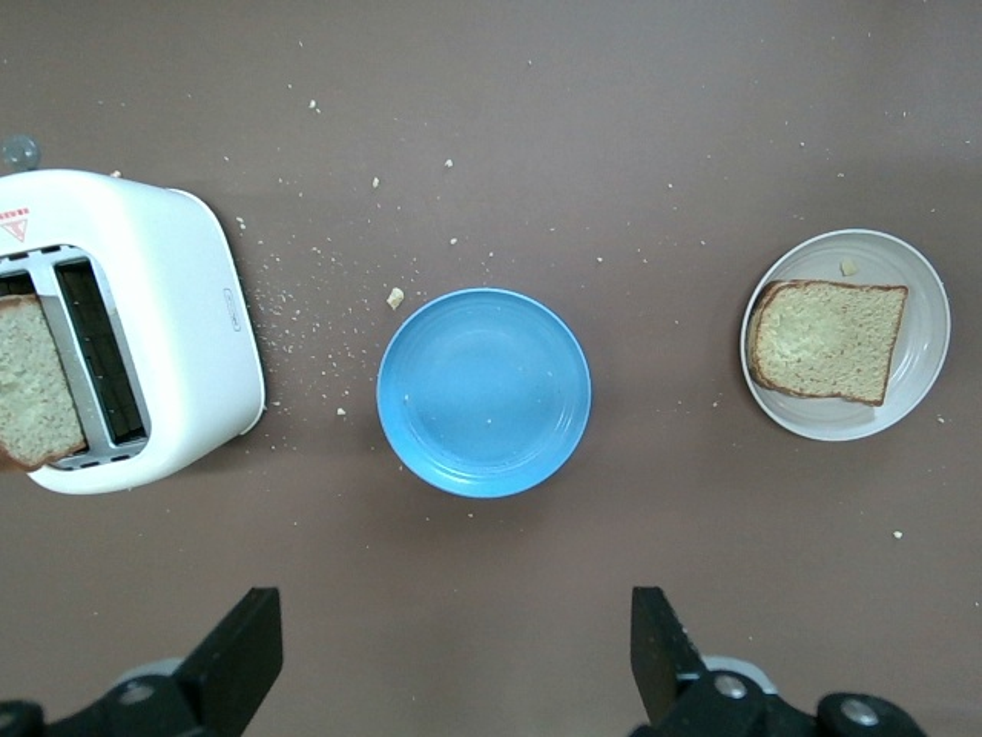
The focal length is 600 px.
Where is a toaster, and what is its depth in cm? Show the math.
Position in the image: (125, 260)
Opposite edges: (104, 176), (156, 480)
Span in the image = √((156 − 104)² + (480 − 176)²) = 308 px
Actual span ≈ 21.2 cm
Depth = focal length × actual span / span in the image = 600 × 21.2 / 308 = 41.3 cm
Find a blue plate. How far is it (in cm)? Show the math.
Position in the image: (482, 375)
Opposite edges: (378, 393), (589, 393)
Span in the image = 589 − 378 = 211 px
Actual span ≈ 19.6 cm
Depth = focal length × actual span / span in the image = 600 × 19.6 / 211 = 55.7 cm
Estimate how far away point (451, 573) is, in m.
0.603
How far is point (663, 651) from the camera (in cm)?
11.8
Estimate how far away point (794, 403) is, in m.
0.564
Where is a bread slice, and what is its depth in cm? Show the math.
Position in the image: (823, 337)
Opposite edges: (749, 328), (893, 346)
Span in the image = √((893 − 749)² + (346 − 328)²) = 145 px
Actual span ≈ 13.6 cm
Depth = focal length × actual span / span in the image = 600 × 13.6 / 145 = 56.3 cm
